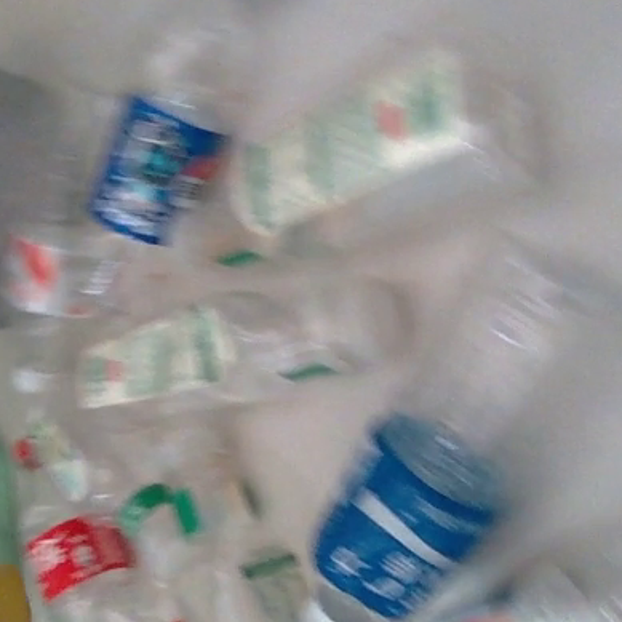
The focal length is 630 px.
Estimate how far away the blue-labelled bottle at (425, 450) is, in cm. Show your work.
Actual size: about 5.9 cm
Endpoints: (375, 424), (504, 492)
Size in pixels = sqrt((504 - 375)^2 + (492 - 424)^2) = 146 px
Distance = focal length * actual size / size in pixels = 630 * 5.9 / 146 = 25.5 cm
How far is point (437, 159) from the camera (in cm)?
22.7
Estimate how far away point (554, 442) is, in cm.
26.6
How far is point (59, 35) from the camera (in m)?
0.495
